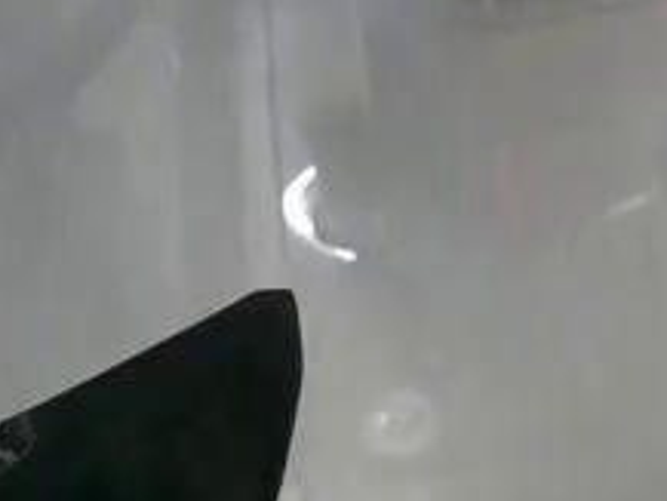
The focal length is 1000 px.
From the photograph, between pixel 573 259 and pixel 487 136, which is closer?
pixel 573 259

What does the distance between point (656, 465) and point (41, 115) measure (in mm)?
265

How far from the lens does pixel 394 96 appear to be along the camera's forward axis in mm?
395

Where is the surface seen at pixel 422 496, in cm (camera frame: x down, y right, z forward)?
(7.5, 2.9, 31.2)

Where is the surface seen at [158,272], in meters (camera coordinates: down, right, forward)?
(0.007, -0.057, 0.370)

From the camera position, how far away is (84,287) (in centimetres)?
37.1

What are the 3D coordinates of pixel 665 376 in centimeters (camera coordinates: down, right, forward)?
(4.2, 10.9, 31.8)

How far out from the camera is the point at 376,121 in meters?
0.39

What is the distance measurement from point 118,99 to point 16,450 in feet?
1.14

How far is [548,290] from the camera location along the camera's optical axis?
1.119 feet

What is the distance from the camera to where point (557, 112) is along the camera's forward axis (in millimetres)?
380

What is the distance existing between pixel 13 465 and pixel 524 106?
0.33 metres

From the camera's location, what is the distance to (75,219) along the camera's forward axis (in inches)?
15.24

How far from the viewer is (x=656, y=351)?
1.059 feet

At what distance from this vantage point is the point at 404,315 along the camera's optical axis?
1.133ft

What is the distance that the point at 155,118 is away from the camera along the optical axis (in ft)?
1.33

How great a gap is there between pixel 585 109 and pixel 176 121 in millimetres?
157

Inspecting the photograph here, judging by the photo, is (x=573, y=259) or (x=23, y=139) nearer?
(x=573, y=259)

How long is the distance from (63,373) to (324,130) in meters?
0.12

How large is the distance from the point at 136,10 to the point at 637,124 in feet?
0.70

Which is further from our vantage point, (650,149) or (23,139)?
(23,139)
